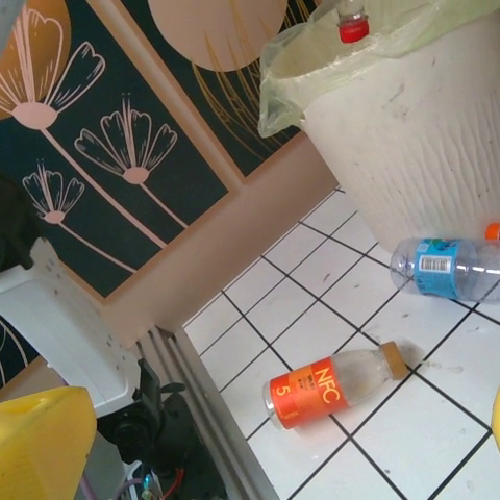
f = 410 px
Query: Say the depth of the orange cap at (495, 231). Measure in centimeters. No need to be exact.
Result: 50 centimetres.
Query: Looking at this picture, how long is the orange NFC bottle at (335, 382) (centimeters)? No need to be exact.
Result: 15 centimetres.
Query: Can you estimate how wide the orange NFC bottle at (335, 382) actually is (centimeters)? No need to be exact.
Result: 6 centimetres.
